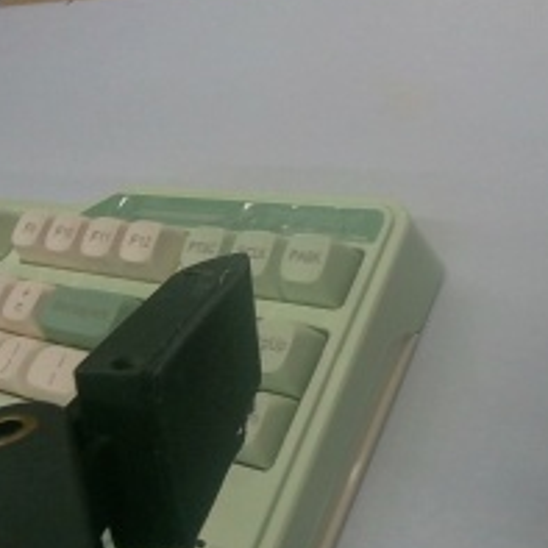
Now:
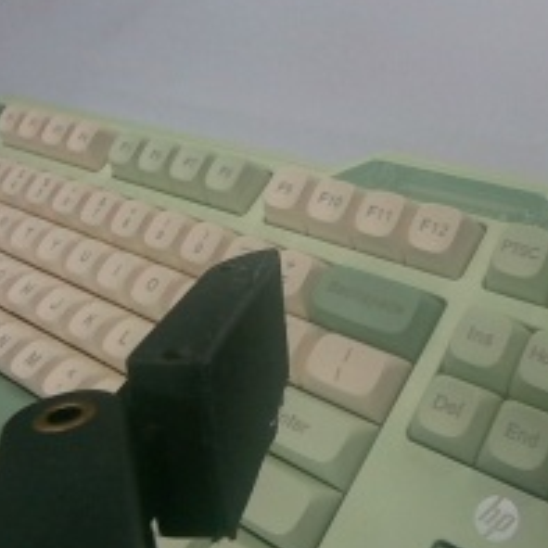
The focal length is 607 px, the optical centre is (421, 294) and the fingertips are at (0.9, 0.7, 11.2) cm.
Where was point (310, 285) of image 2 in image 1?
[38, 307]
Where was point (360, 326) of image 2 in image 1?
[75, 335]
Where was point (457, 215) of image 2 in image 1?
[158, 227]
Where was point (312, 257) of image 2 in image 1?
[44, 283]
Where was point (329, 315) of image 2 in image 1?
[53, 331]
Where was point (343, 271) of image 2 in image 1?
[68, 291]
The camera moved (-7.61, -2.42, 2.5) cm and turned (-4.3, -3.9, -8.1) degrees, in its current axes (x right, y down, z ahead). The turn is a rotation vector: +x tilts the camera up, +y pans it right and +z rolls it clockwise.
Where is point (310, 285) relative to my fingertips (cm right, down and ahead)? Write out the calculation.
Match in image 1: (38, 307)
Lens distortion: small
With the camera's turn undone = (38, 307) rotated by (4.3, 3.9, 8.1) degrees = (97, 213)
Shift in x = 97 - 310 = -213 px
Pixels from centre = 97 - 421 = -324 px
Depth = (focal length × move right - pixels from centre × move ahead) / shift = (607 × (-7.61) - (-324) × 2.5) / (-213) = (-4619.27 - (-810)) / (-213) = -3809.27 / (-213) = 17.9 cm
Right of the camera = (x - centre x) × depth / focal length = (310 - 421) × 17.9 / 607 = -3.3 cm
Down from the camera = (y - centre y) × depth / focal length = (285 - 294) × 17.9 / 607 = -0.3 cm
From the fingertips = (right, down, depth) - fingertips = (-3.3, -0.3, 17.9) - (0.9, 0.7, 11.2) = (-4.2, -1.0, 6.7) cm
Between the fingers? no
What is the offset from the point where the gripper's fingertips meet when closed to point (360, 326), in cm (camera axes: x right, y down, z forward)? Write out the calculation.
Match in image 1: (75, 335)
Lens distortion: small
With the camera's turn undone = (75, 335) rotated by (4.3, 3.9, 8.1) degrees = (128, 244)
Shift in x = 128 - 360 = -232 px
Pixels from centre = 128 - 421 = -293 px
Depth = (focal length × move right - pixels from centre × move ahead) / shift = (607 × (-7.61) - (-293) × 2.5) / (-232) = (-4619.27 - (-732.5)) / (-232) = -3886.77 / (-232) = 16.8 cm
Right of the camera = (x - centre x) × depth / focal length = (360 - 421) × 16.8 / 607 = -1.7 cm
Down from the camera = (y - centre y) × depth / focal length = (326 - 294) × 16.8 / 607 = 0.9 cm
From the fingertips = (right, down, depth) - fingertips = (-1.7, 0.9, 16.8) - (0.9, 0.7, 11.2) = (-2.6, 0.2, 5.6) cm
Between the fingers? no
